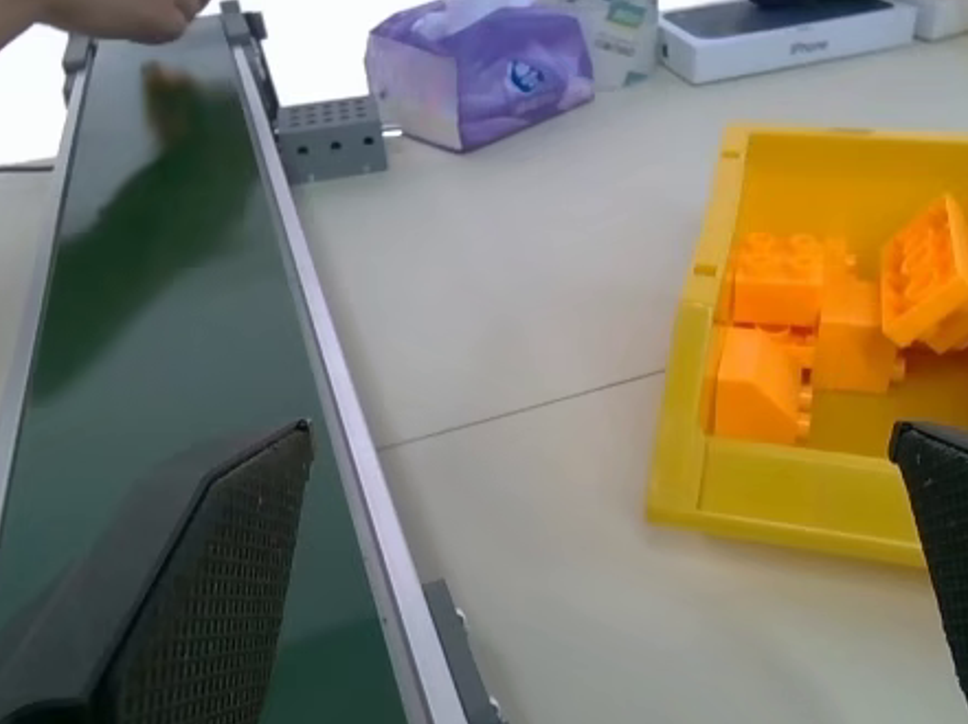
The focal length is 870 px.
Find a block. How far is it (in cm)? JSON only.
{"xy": [854, 360], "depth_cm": 31.3}
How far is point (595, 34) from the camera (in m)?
0.594
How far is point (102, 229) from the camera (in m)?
0.335
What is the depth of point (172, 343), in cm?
26.5
